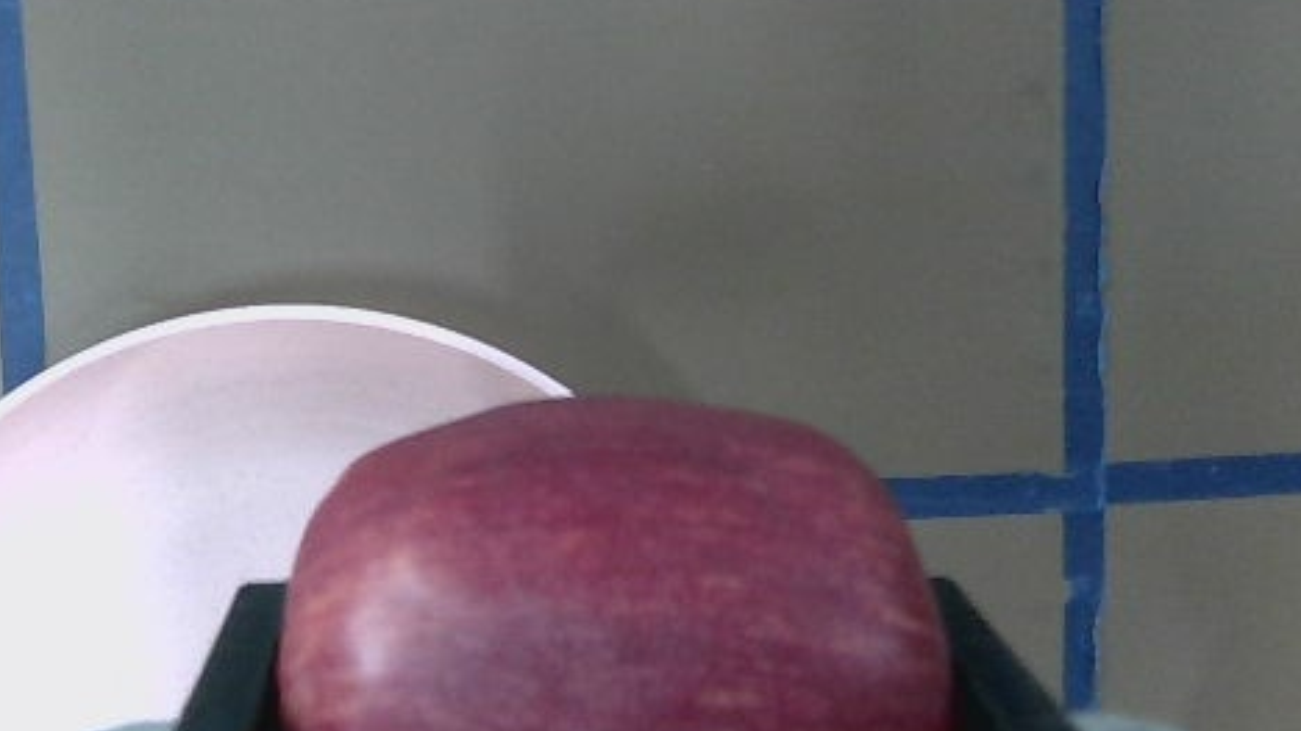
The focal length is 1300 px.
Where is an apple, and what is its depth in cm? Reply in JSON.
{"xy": [618, 699], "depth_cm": 12.2}
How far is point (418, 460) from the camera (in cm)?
14.2
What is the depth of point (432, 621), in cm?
12.6
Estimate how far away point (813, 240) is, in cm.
29.5
